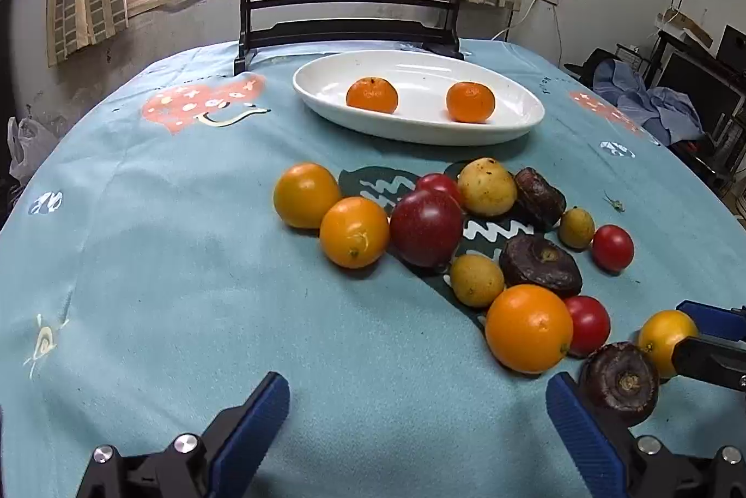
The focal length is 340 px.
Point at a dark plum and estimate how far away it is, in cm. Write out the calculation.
Pixel: (426, 228)
Opposite edges: (424, 269), (428, 188)
Span in pixels = sqrt((428 - 424)**2 + (269 - 188)**2) = 81 px
True span ~ 4.1 cm
Distance = focal length * true span / span in pixels = 340 * 4.1 / 81 = 17.2 cm
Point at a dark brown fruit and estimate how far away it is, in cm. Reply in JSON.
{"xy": [621, 382], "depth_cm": 12.8}
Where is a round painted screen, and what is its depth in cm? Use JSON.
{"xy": [351, 28], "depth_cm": 42.7}
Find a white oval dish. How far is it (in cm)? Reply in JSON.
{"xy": [504, 126], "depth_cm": 23.0}
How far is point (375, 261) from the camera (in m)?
0.178
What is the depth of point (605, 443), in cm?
7.0
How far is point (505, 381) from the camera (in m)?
0.142
